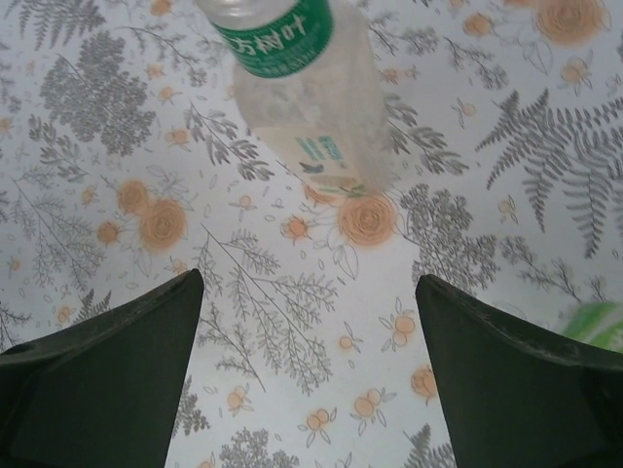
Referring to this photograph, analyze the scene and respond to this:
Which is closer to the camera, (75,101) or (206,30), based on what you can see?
(206,30)

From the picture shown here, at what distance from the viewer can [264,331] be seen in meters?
0.282

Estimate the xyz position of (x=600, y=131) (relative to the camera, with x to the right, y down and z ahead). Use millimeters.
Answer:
(184, -65, 244)

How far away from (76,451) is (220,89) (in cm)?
30.7

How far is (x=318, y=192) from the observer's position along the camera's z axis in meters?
0.272

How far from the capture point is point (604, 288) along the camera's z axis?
229 millimetres

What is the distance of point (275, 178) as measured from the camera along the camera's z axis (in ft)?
0.987

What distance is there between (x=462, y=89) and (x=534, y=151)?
0.066 m

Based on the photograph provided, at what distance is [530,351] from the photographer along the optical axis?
7.5 cm

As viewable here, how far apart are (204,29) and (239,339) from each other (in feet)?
0.900

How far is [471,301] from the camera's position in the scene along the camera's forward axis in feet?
0.367

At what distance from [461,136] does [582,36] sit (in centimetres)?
10.2

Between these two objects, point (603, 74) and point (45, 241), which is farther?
point (45, 241)

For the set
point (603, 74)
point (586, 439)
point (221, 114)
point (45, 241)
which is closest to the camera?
point (586, 439)

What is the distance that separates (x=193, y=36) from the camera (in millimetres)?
348

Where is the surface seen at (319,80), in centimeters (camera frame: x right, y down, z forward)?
(0.2, -5.9, 15.0)

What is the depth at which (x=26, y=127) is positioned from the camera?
0.388 meters
